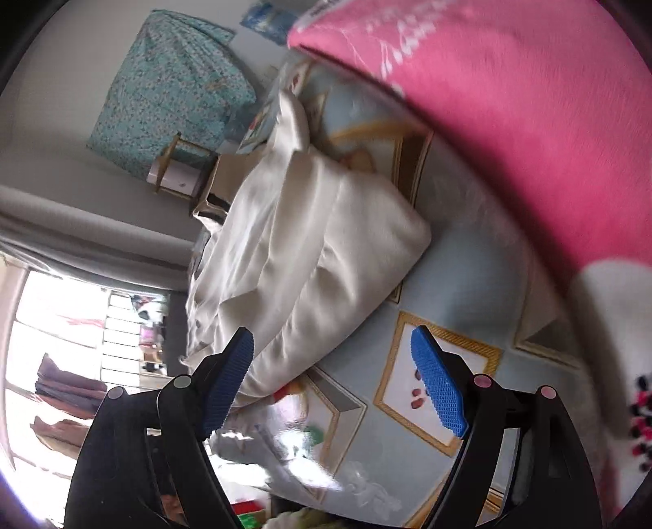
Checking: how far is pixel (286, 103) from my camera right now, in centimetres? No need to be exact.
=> 27 centimetres
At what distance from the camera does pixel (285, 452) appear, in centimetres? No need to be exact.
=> 18 centimetres
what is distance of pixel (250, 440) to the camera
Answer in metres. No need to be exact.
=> 0.23 metres
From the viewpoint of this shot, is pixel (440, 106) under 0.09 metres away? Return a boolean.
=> False
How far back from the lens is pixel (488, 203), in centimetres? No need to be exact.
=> 12 centimetres
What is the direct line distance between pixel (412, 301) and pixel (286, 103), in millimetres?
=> 290 millimetres
